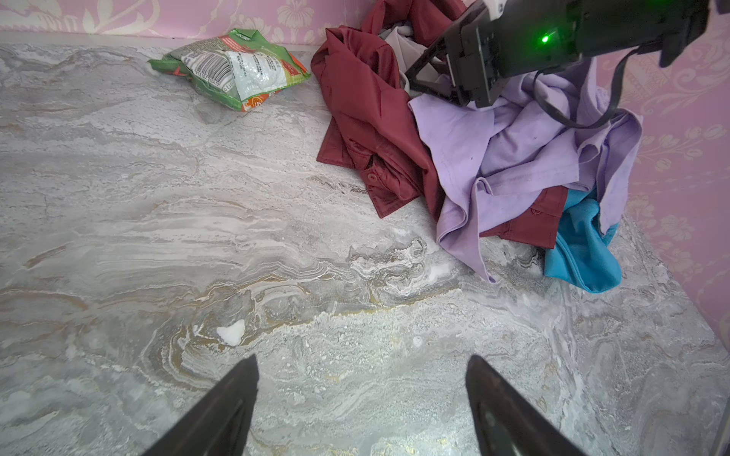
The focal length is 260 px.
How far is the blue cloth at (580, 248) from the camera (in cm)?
33.9
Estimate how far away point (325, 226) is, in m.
0.28
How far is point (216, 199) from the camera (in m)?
0.25
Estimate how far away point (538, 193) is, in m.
0.33
